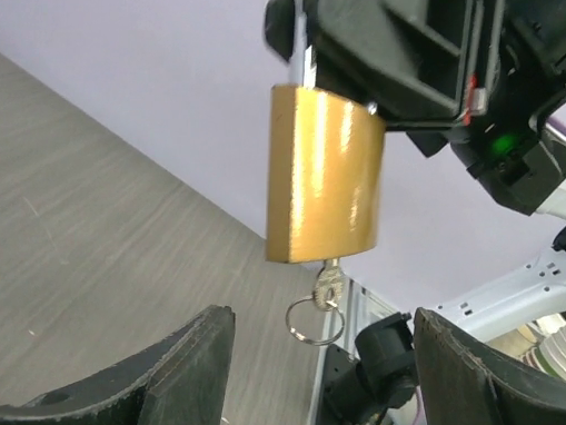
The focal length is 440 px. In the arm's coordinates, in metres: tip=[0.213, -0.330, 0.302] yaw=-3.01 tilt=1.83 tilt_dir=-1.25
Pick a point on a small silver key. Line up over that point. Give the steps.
Small silver key: at (330, 277)
Spot straight below the gripper: below the picture
Gap right in the picture ≈ -0.004 m
Gap up in the picture ≈ 0.010 m
Picture right, in the arm's axes = (cos(yaw), sin(yaw)) = (cos(-3.01), sin(-3.01)) = (-0.991, -0.131)
Picture up, in the arm's axes = (-sin(yaw), cos(yaw)) = (0.131, -0.991)
Move = gap right × picture right + gap up × picture up = -0.004 × (-0.991, -0.131) + 0.010 × (0.131, -0.991) = (0.005, -0.009) m
Goal = tip + move = (0.213, -0.330) + (0.005, -0.009) = (0.218, -0.339) m
Distance to move = √(0.005² + (-0.009)²) = 0.010 m
Lined up before moving (within 0.02 m)? 0.010 < 0.02, so yes
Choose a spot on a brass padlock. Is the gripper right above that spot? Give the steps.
Brass padlock: at (326, 138)
Spot straight below the gripper: below the picture
Gap right in the picture ≈ -0.033 m
Gap up in the picture ≈ 0.009 m
Picture right, in the arm's axes = (cos(yaw), sin(yaw)) = (cos(-3.01), sin(-3.01)) = (-0.991, -0.131)
Picture up, in the arm's axes = (-sin(yaw), cos(yaw)) = (0.131, -0.991)
Move = gap right × picture right + gap up × picture up = -0.033 × (-0.991, -0.131) + 0.009 × (0.131, -0.991) = (0.034, -0.005) m
Goal = tip + move = (0.213, -0.330) + (0.034, -0.005) = (0.247, -0.335) m
Distance to move = √(0.034² + (-0.005)²) = 0.034 m
Lined up (within 0.02 m)? 0.034 ≥ 0.02, so no
